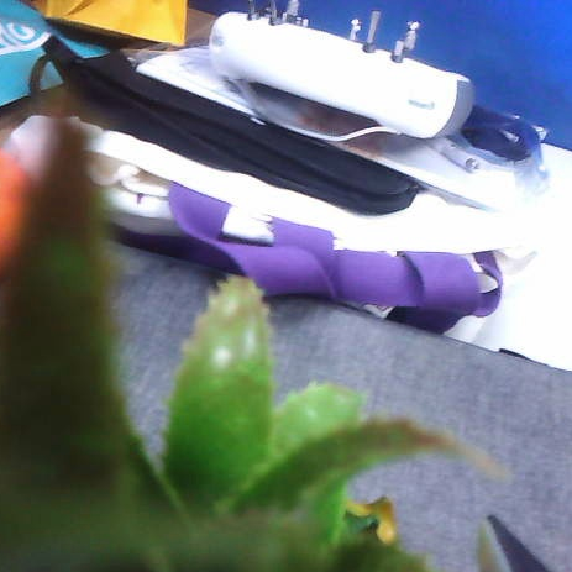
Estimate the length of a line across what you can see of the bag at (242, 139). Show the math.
Physical size ≈ 25.0 cm
Endpoints: (57, 68), (409, 204)
Size in pixels = √((409 − 57)² + (204 − 68)²) = 377 px
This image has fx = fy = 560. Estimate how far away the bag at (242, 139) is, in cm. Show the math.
Depth = focal length × physical size / size in pixels = 560 × 25.0 / 377 = 37.1 cm
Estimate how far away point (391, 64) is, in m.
0.346
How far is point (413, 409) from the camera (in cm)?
28.5
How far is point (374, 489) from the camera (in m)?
0.256
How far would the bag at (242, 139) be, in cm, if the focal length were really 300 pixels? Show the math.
Depth = focal length × physical size / size in pixels = 300 × 25.0 / 377 = 19.9 cm
